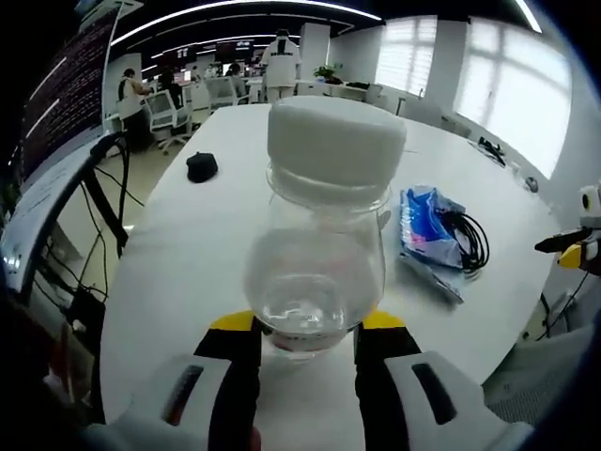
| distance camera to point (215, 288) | 0.19 m |
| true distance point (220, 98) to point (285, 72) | 0.91 m |
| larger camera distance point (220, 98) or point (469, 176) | point (220, 98) |
